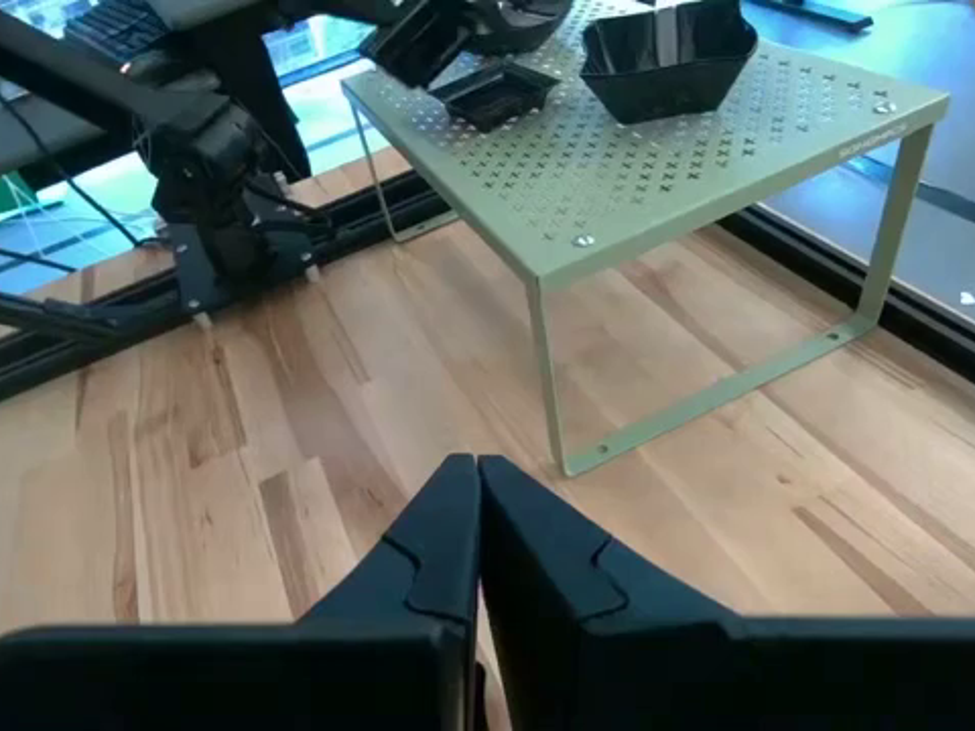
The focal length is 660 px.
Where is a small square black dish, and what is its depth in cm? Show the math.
Position in the image: (496, 92)
Edge pixels: (452, 114), (542, 73)
Size in the image = sqrt((542 - 452)^2 + (114 - 73)^2) = 99 px
True size: about 6.2 cm
Depth = focal length * true size / size in the image = 660 * 6.2 / 99 = 41.3 cm
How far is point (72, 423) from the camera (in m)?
0.530
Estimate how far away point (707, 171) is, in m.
0.317
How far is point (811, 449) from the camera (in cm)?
36.8
